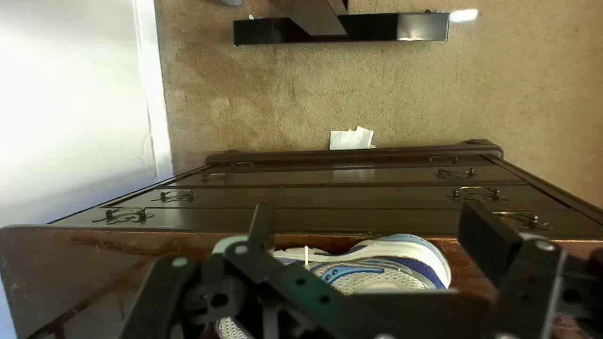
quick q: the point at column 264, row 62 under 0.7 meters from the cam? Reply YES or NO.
NO
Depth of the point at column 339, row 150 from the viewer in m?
Somewhere near 1.047 meters.
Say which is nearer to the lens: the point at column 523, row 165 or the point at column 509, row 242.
That would be the point at column 509, row 242.
